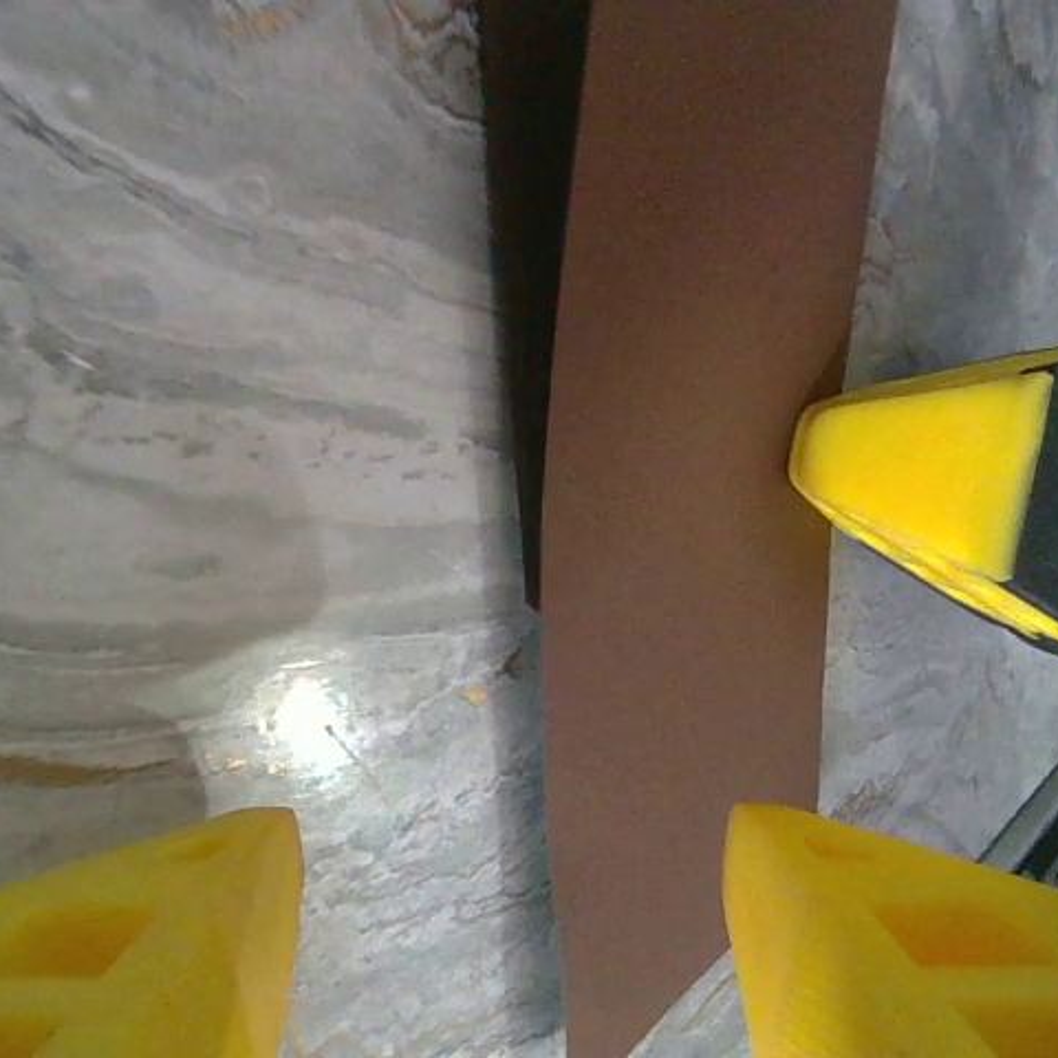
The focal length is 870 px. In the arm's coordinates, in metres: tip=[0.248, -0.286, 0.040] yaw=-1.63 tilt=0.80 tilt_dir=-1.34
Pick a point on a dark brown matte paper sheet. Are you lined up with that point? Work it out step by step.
Dark brown matte paper sheet: at (730, 111)
Spot straight below the gripper: (367, 767)
Offset right in the picture ≈ 0.066 m
Offset up in the picture ≈ 0.086 m
Picture right, in the arm's axes = (cos(yaw), sin(yaw)) = (cos(-1.63), sin(-1.63)) = (-0.059, -0.998)
Picture up, in the arm's axes = (-sin(yaw), cos(yaw)) = (0.998, -0.059)
Move = offset right × picture right + offset up × picture up = 0.066 × (-0.059, -0.998) + 0.086 × (0.998, -0.059) = (0.082, -0.071) m
Target = tip + move = (0.248, -0.286) + (0.082, -0.071) = (0.330, -0.357) m
Distance to move = √(0.082² + (-0.071)²) = 0.108 m
Lined up (within 0.02 m)? 0.108 ≥ 0.02, so no
